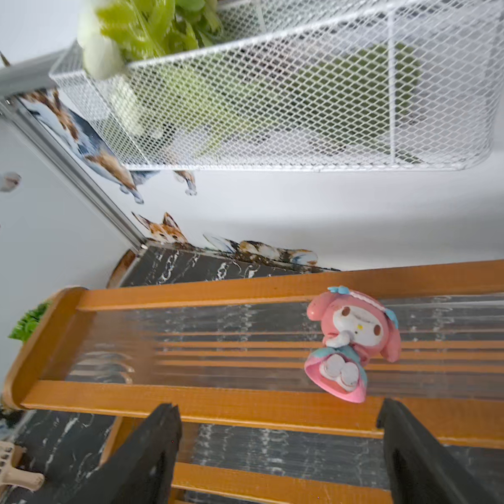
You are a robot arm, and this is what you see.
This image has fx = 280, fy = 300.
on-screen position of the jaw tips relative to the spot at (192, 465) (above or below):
above
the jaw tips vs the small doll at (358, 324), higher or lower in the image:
lower
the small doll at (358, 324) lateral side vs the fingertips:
right
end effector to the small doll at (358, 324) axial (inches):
3
